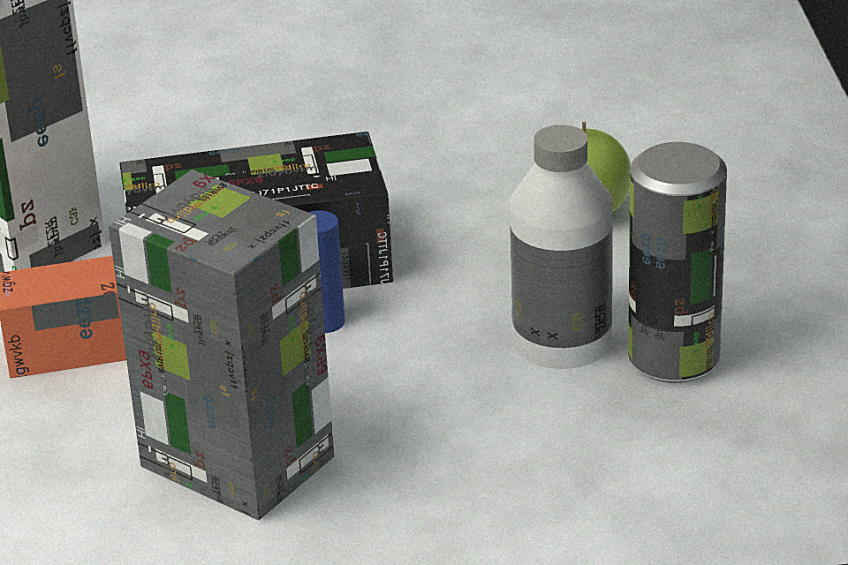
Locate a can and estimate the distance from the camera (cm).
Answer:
(676, 260), 132.1 cm

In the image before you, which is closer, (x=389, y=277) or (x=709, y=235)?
(x=709, y=235)

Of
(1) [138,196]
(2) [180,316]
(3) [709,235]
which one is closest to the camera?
(2) [180,316]

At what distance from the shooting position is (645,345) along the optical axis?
4.470 feet

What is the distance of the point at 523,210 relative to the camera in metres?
1.344

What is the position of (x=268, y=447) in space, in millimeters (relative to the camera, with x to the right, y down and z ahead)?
(-83, 87, 1269)

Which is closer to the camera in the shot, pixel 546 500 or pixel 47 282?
pixel 546 500

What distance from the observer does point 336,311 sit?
1.422m

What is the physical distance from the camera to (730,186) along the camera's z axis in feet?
5.071

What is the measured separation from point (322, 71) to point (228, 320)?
1.664 ft

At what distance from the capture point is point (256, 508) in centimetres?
128.0

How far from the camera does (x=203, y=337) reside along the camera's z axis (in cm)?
123.5

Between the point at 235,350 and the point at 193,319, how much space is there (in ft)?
0.093

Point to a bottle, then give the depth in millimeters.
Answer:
(561,255), 1344 millimeters

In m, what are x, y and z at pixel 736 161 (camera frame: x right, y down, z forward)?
(0.205, -0.080, 1.571)

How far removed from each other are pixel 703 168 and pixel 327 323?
0.835 ft

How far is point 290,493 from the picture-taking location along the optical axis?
130.1cm

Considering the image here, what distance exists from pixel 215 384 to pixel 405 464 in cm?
13.1

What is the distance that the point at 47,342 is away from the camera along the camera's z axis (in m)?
1.393
